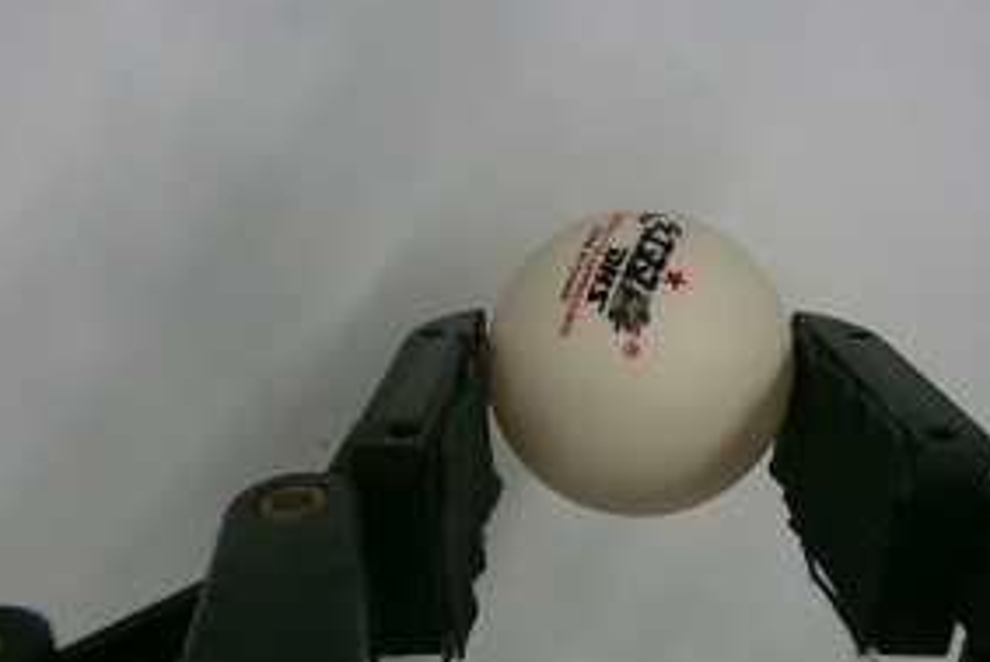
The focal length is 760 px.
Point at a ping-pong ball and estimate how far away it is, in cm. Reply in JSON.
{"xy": [641, 338], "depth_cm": 8.5}
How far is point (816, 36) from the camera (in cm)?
18.3
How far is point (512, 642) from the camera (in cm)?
17.3
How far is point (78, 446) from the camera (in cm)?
16.5
